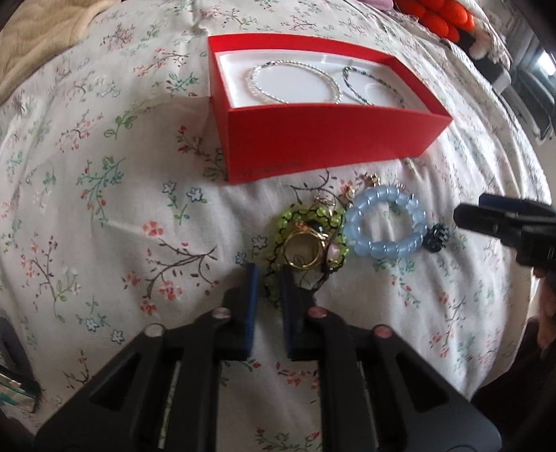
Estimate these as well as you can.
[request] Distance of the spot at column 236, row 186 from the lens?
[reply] about 0.128m
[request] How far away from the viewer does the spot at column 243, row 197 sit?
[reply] about 0.128m
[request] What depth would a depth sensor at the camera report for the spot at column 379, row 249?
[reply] about 0.131m
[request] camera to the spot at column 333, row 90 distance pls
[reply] about 0.127m
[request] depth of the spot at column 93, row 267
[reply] about 0.093m
